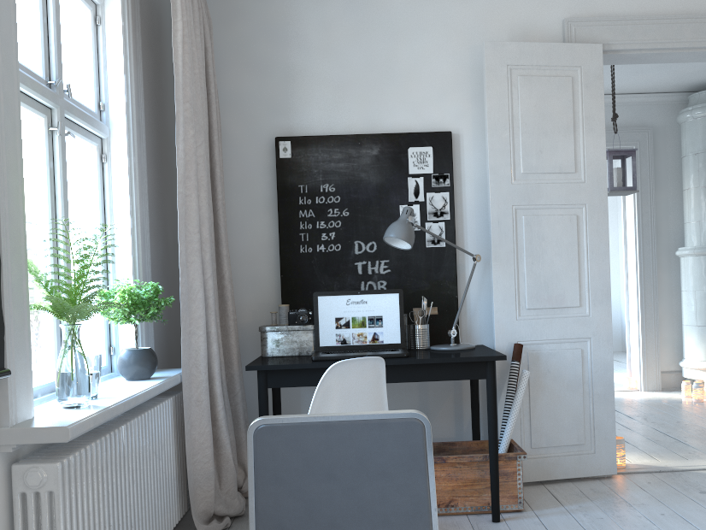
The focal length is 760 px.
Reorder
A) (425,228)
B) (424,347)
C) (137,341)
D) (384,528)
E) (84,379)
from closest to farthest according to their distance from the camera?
1. (384,528)
2. (84,379)
3. (137,341)
4. (424,347)
5. (425,228)

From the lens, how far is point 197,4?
3700 mm

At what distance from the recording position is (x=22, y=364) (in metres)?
2.12

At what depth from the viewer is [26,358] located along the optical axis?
7.04 feet

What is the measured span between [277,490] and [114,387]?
126 centimetres

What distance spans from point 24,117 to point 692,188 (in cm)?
593

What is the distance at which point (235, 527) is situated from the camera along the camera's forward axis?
3482mm

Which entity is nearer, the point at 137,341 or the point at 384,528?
the point at 384,528

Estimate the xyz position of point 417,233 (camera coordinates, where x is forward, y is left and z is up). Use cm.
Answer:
(408, -35, 17)

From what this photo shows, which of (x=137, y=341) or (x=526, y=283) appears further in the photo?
(x=526, y=283)

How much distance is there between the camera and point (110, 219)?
10.6 feet

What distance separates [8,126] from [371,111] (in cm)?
234

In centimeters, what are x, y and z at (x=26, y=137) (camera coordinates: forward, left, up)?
(257, 108, 42)

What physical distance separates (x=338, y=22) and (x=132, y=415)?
8.03 ft

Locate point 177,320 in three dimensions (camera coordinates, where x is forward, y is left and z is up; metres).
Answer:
(3.99, 0.92, -0.29)

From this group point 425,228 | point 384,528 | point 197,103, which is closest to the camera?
point 384,528

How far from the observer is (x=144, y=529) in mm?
2744

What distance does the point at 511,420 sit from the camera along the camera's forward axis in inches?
145

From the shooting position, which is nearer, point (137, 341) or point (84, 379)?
point (84, 379)

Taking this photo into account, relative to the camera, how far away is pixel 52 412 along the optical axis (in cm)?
225

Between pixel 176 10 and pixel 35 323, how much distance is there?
150cm

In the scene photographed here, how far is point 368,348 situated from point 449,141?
122cm

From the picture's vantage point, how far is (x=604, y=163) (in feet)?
13.3
